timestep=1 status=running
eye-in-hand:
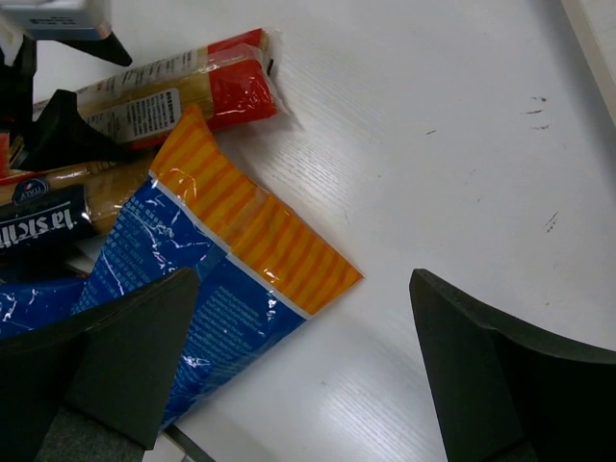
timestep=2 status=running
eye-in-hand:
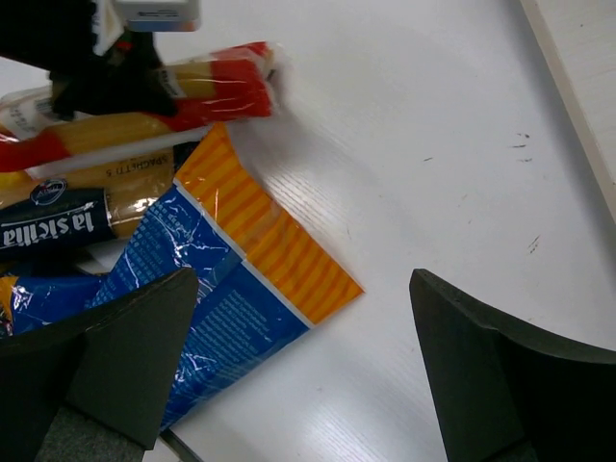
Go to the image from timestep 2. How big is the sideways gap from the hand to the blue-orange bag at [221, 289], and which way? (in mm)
left by 66 millimetres
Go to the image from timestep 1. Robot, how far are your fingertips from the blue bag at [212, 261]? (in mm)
130 millimetres
